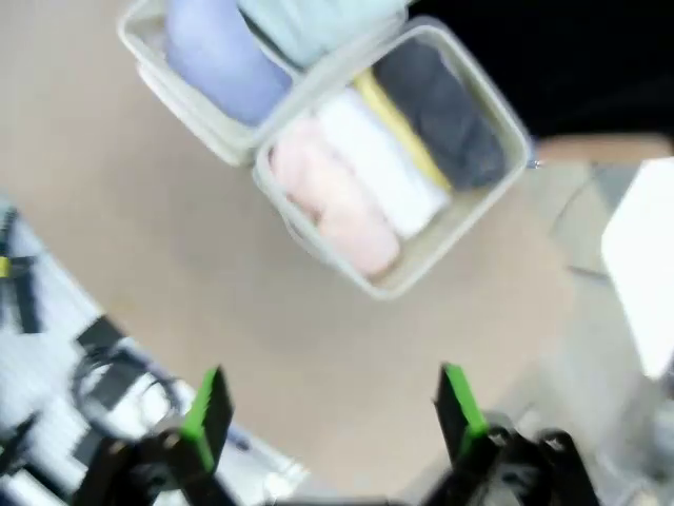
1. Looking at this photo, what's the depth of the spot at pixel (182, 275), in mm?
494 millimetres
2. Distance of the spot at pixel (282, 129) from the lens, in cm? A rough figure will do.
37 centimetres
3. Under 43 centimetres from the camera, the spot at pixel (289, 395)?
nope
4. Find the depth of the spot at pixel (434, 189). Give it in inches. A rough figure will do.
19 inches
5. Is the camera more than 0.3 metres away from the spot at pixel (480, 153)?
yep
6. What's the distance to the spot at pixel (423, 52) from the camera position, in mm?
379 millimetres
